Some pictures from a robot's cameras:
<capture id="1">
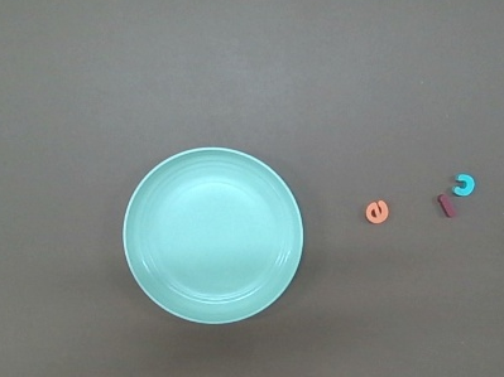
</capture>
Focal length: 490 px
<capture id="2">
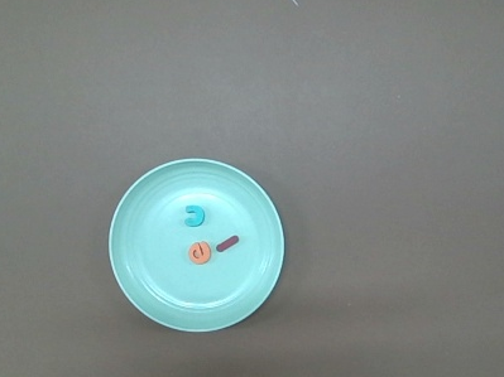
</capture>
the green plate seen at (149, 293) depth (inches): 22
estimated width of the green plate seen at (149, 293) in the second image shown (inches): 8
